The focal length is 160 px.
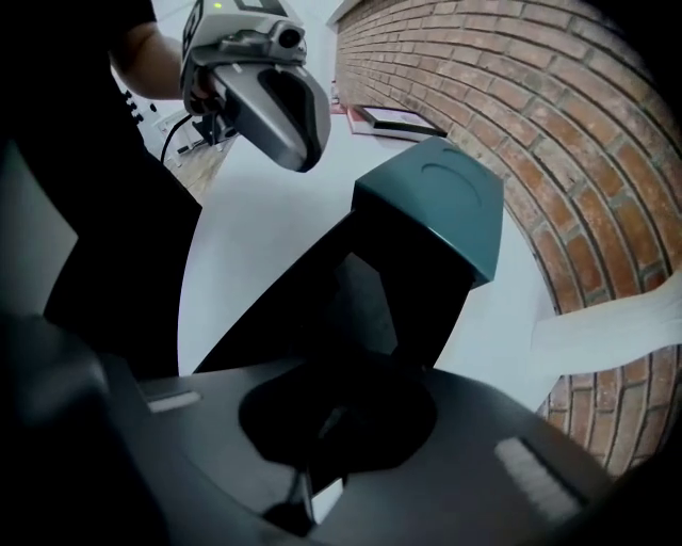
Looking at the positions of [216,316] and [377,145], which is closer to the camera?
[216,316]

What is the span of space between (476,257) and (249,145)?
452mm

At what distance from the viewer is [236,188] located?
8.53 inches

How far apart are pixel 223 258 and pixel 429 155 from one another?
0.301 meters

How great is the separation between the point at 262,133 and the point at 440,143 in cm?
27.7

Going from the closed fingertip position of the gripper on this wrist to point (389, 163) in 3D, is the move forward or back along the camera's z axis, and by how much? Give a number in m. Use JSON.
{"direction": "forward", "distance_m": 0.047}

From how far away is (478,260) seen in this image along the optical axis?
0.113 meters

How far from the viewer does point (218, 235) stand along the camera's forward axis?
0.180 metres

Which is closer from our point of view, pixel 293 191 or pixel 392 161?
pixel 392 161

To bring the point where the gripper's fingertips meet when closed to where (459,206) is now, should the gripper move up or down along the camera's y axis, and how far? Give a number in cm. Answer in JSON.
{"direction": "up", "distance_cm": 11.7}

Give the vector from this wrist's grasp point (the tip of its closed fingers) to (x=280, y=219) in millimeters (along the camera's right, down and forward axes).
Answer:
(-78, -118, 92)

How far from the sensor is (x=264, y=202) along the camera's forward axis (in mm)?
209

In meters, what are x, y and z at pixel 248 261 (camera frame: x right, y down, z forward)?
(-0.112, -0.008, 0.171)

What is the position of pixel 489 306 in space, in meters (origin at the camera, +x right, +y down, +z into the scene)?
(0.200, 0.052, 0.174)

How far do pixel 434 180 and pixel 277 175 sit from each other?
0.770 feet

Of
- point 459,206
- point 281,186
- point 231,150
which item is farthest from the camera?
point 231,150

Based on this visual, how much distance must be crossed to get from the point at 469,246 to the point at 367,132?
0.365 meters

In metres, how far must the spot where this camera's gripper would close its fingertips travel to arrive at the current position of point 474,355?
0.176

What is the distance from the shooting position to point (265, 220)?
0.196 m

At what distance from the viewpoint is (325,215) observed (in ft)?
0.681

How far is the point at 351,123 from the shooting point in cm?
32.1

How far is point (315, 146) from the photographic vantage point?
0.318 feet

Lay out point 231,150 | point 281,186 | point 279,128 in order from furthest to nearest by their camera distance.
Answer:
point 231,150 → point 281,186 → point 279,128

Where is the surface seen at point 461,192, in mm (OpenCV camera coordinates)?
(134, -88, 151)

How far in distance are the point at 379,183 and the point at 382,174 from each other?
0.017 m

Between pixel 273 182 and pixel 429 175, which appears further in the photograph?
pixel 273 182

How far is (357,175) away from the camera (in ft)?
0.817
